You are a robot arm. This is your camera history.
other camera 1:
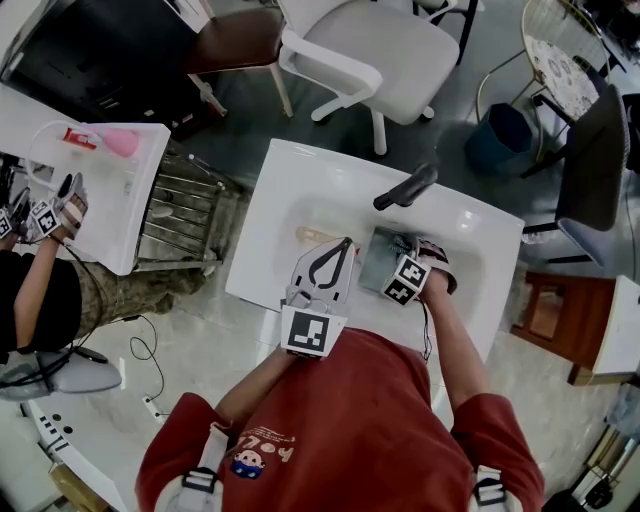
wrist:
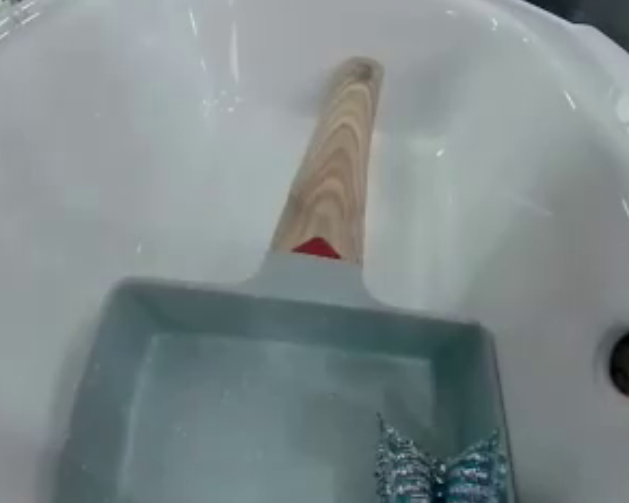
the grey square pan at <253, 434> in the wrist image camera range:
13 centimetres.
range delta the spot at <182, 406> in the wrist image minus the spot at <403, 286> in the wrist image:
-3 centimetres.
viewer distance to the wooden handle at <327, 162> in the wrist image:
17 centimetres.
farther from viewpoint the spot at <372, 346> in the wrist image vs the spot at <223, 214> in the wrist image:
The spot at <223, 214> in the wrist image.
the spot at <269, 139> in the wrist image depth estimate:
24 centimetres.
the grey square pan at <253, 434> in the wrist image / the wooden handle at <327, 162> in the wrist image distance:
13 centimetres.
